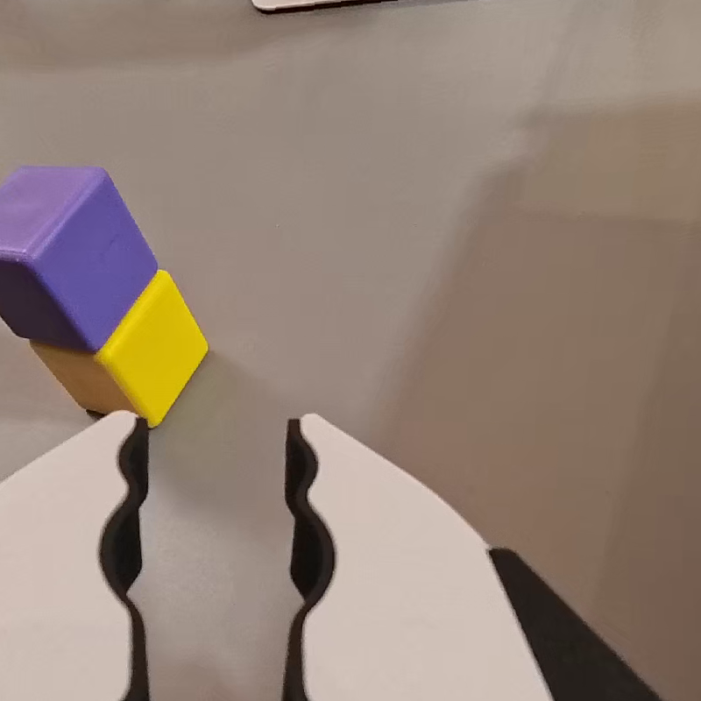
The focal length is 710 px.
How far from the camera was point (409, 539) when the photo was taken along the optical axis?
0.097m

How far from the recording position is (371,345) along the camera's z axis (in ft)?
0.833

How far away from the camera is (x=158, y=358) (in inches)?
9.52

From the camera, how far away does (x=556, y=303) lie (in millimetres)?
249

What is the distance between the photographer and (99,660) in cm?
6.9

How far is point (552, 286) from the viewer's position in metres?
0.254
